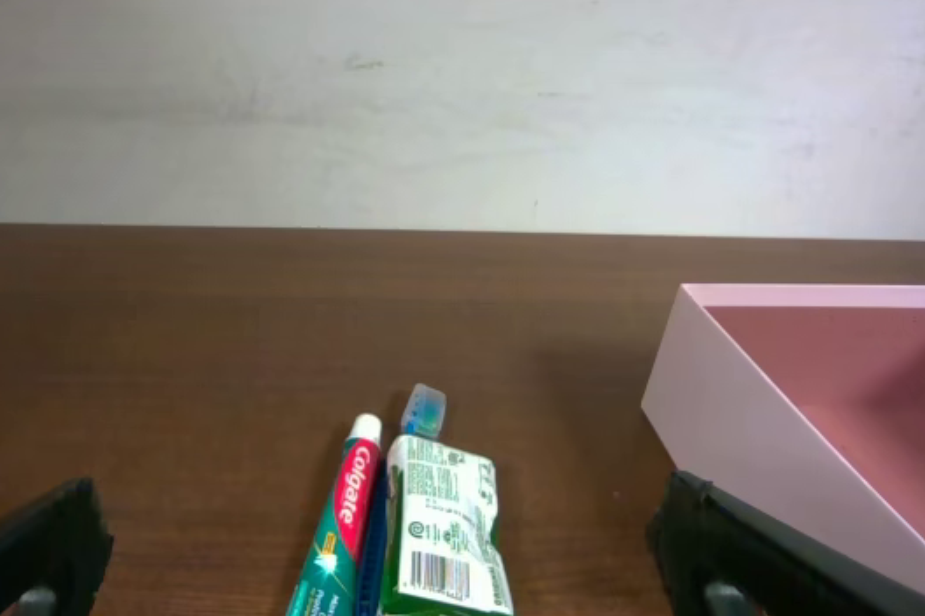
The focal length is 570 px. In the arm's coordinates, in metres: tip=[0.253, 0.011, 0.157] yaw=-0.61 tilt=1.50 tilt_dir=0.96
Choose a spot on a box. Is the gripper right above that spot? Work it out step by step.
Box: pixel (810, 436)
Spot straight below the gripper: below the image
Gap right in the image ≈ 0.175 m
Gap up in the image ≈ 0.106 m
Image right, in the arm's axes = (cos(yaw), sin(yaw)) = (cos(-0.61), sin(-0.61)) = (0.820, -0.573)
Image up, in the arm's axes = (-sin(yaw), cos(yaw)) = (0.573, 0.820)
Move = gap right · image right + gap up · image up = 0.175 · (0.820, -0.573) + 0.106 · (0.573, 0.820) = (0.204, -0.013) m
Target = tip + move = (0.253, 0.011) + (0.204, -0.013) = (0.457, -0.002) m
Distance to move = √(0.204² + (-0.013)²) = 0.204 m
Lined up (within 0.02 m)? 0.204 ≥ 0.02, so no
